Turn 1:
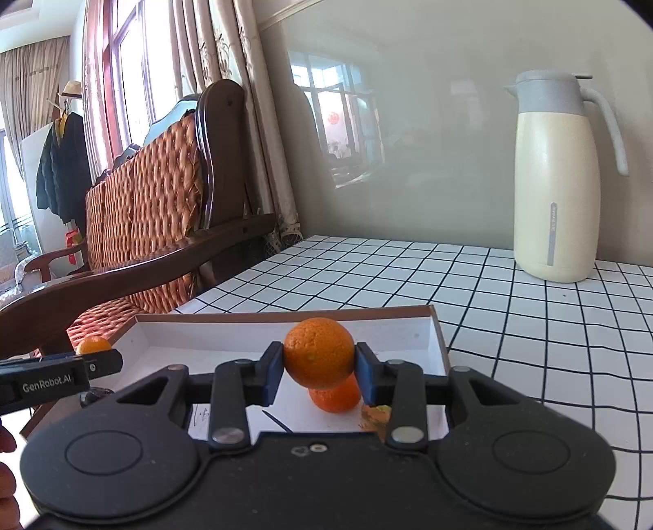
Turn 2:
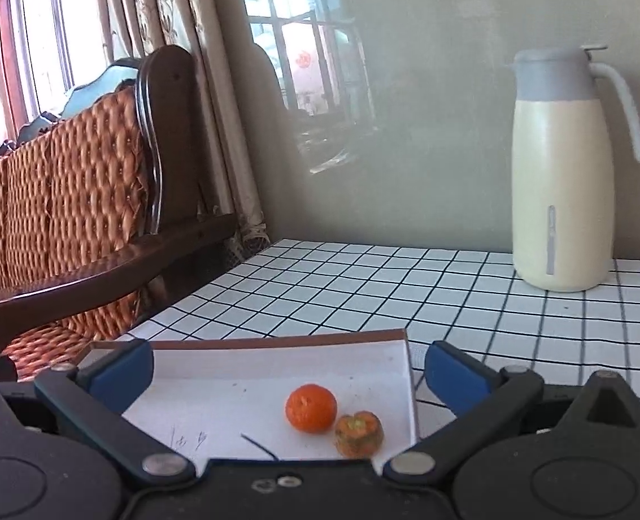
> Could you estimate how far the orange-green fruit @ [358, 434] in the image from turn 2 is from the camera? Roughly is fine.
Around 28 centimetres.
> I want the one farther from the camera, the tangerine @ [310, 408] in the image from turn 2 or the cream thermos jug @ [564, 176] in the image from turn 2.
The cream thermos jug.
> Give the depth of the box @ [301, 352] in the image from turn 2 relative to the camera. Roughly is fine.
About 37 centimetres from the camera.
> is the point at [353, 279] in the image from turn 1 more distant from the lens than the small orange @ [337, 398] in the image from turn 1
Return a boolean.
true
